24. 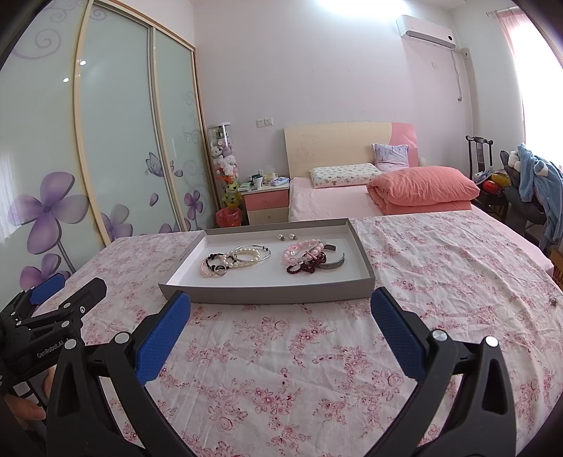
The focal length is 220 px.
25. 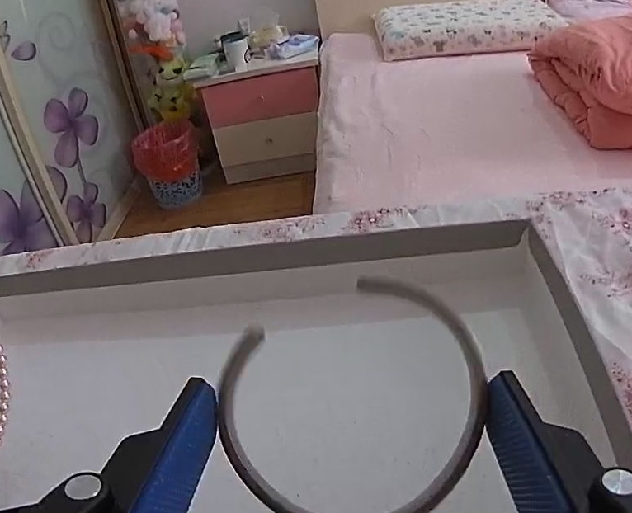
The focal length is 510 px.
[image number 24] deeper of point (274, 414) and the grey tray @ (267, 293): The grey tray @ (267, 293).
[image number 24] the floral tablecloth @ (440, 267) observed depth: 29cm.
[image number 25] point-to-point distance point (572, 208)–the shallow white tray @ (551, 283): 11cm.
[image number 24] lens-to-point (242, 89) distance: 197cm.
